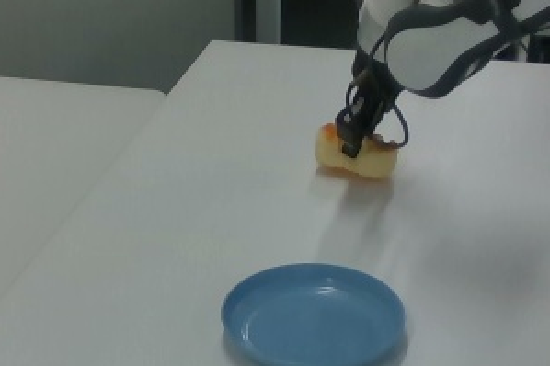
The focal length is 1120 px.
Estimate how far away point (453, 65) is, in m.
1.150
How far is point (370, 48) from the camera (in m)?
1.319
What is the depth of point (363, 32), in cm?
132.1
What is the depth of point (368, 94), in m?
1.375
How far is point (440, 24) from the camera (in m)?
1.136
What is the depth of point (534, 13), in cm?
106.7
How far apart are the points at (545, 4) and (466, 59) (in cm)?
10.3
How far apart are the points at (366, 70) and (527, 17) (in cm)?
29.7
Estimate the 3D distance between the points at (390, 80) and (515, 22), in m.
0.273
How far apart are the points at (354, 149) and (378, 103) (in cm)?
8.8
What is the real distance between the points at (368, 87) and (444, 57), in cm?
22.3
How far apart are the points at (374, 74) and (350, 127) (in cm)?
7.4
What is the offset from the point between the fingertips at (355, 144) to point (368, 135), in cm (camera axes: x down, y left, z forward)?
-1.2, -1.6, -0.4
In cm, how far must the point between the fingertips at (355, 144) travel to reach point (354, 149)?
2.7
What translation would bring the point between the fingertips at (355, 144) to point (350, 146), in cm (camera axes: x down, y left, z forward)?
0.8, 1.4, -3.3
